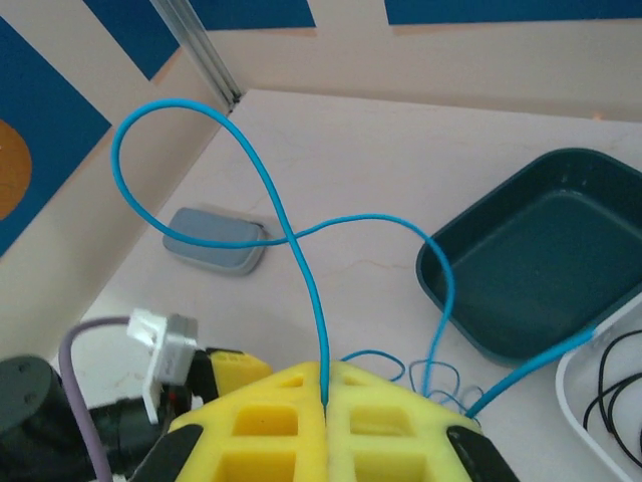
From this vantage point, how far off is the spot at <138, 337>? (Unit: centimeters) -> 31.5 cm.
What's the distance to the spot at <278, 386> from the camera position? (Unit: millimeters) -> 78 mm.
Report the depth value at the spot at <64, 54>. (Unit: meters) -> 0.586 m.
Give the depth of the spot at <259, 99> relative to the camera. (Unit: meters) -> 0.787 m.
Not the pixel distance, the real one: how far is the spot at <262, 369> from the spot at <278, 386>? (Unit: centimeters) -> 33.5 cm.
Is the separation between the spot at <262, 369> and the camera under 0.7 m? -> Yep.
